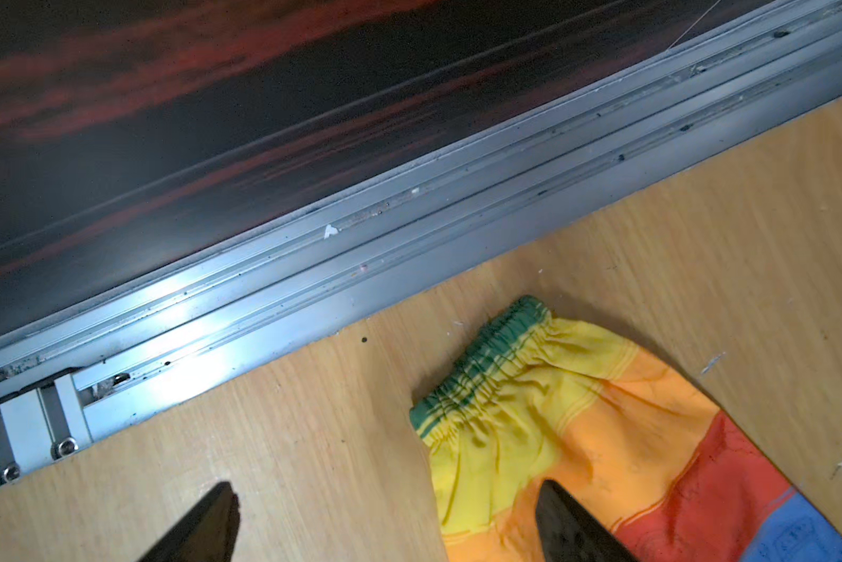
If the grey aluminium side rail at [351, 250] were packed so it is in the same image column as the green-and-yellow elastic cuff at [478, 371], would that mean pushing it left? no
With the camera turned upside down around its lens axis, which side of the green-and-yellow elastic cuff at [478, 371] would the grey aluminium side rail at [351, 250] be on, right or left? right
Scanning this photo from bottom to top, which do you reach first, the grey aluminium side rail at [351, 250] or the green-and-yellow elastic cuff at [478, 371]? the green-and-yellow elastic cuff
